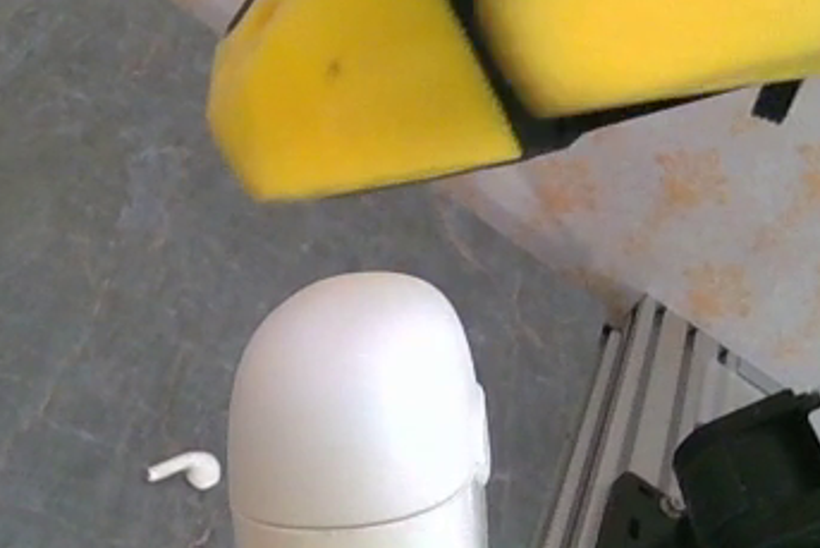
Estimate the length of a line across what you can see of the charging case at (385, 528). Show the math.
True size ≈ 2.2 cm
Opposite edges: (235, 528), (486, 528)
Size in pixels = 486 − 235 = 251 px
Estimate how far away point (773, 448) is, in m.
0.41
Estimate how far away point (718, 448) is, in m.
0.42
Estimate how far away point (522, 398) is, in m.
0.58
